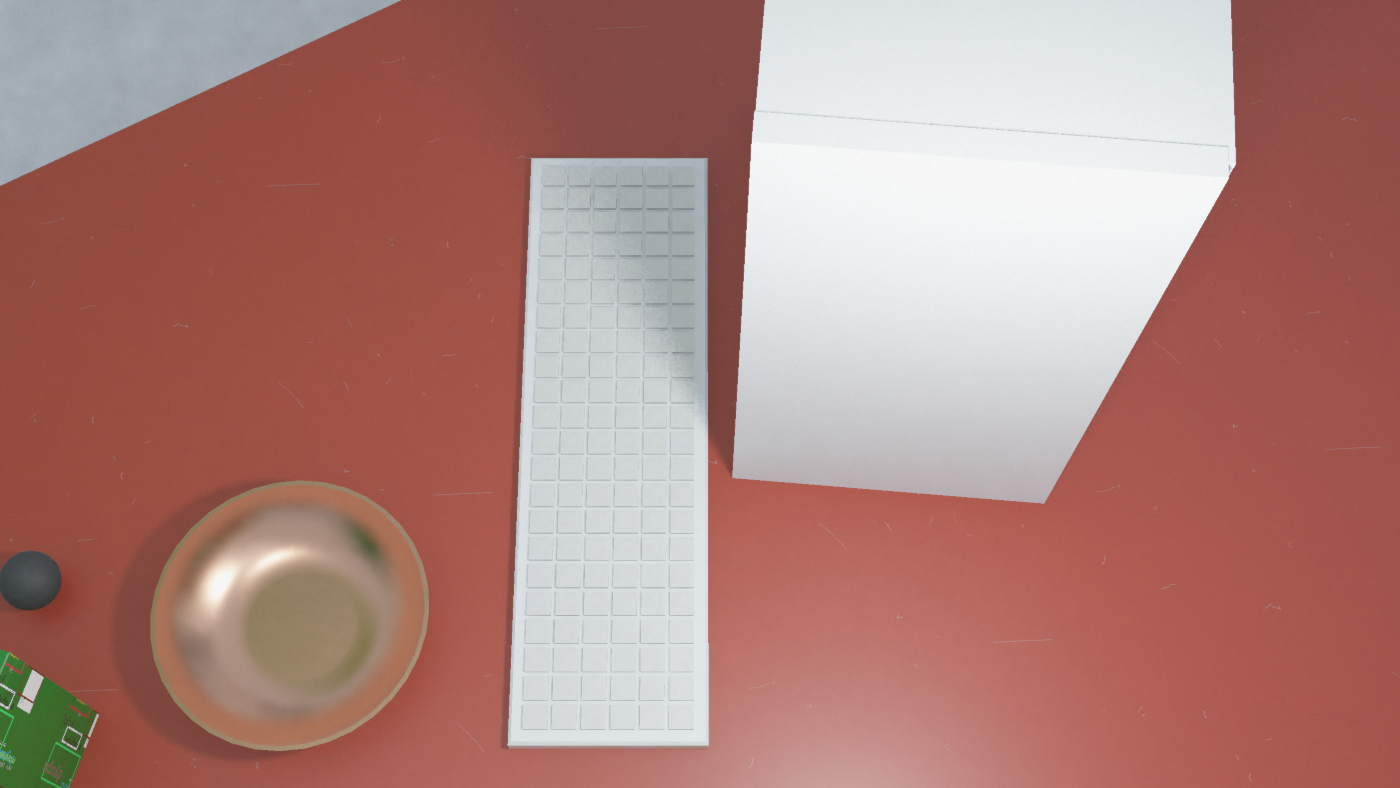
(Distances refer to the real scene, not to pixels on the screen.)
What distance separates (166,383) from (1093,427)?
655 mm

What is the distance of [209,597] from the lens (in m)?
1.192

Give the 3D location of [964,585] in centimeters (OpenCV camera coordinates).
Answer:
(17.9, 13.0, 120.9)

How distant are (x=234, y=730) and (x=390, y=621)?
0.121 metres

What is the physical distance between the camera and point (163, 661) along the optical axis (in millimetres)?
1151

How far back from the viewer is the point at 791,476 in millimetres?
1224

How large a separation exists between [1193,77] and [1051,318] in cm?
17.3

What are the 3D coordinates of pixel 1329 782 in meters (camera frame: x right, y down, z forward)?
(0.409, 0.253, 1.160)

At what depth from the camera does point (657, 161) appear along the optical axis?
51.80 inches

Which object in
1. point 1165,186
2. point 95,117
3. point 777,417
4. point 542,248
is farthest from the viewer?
point 95,117

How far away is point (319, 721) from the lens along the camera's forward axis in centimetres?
115.7

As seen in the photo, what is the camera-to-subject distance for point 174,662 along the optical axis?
1159mm

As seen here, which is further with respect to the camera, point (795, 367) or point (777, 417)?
point (777, 417)

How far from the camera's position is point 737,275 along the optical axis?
4.253 feet

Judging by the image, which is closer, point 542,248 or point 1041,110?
point 1041,110

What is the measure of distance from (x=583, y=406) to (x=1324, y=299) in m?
0.540

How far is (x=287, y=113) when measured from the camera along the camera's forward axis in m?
1.346
